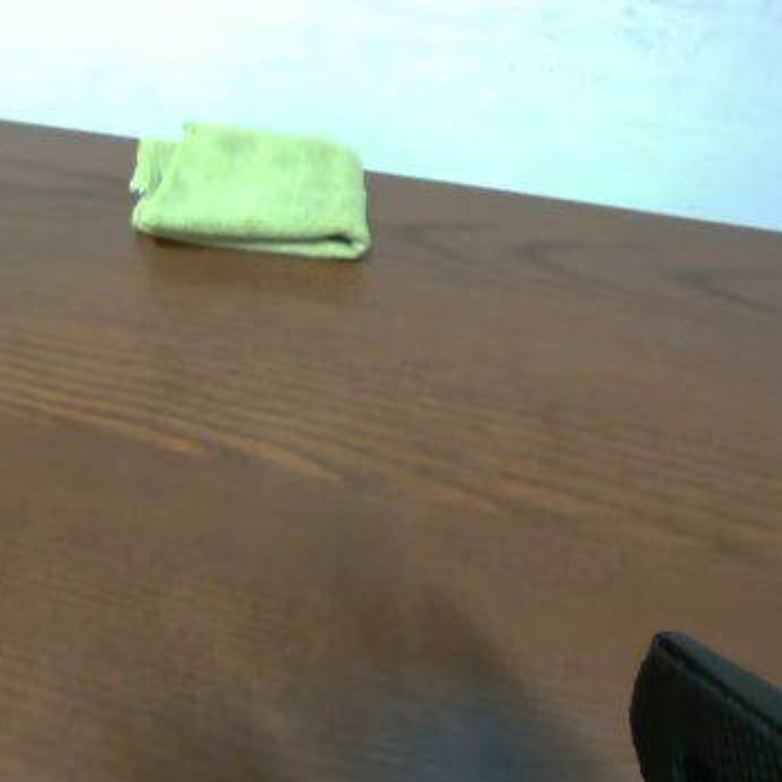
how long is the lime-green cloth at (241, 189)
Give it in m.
0.155 metres
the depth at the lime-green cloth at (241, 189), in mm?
472 millimetres
